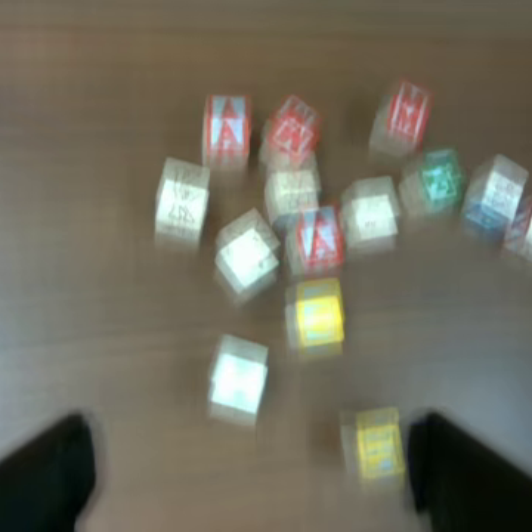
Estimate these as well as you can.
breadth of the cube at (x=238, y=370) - 0.034 m
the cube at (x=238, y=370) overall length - 0.053 m
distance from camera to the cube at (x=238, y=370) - 0.296 m
